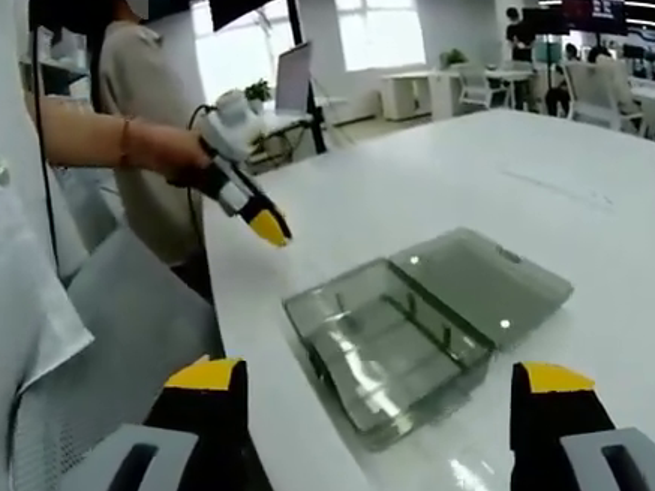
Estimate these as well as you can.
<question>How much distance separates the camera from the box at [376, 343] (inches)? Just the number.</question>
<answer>11.4</answer>
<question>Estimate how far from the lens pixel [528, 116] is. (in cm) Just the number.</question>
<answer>93.0</answer>
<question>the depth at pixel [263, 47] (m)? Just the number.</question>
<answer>4.075</answer>
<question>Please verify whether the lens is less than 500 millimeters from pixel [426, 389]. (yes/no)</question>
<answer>Yes</answer>
